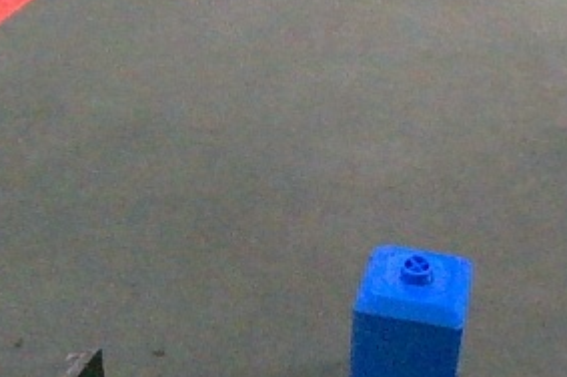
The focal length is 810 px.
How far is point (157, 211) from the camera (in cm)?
51.0
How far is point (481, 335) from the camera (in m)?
0.419
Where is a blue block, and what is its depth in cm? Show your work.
Pixel: (411, 343)
Opposite edges: (351, 336), (460, 351)
Size in the image = sqrt((460 - 351)**2 + (351 - 336)**2) = 110 px
Physical size ~ 4.6 cm
Depth = focal length * physical size / size in the image = 810 * 4.6 / 110 = 33.9 cm
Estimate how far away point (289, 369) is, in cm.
39.3
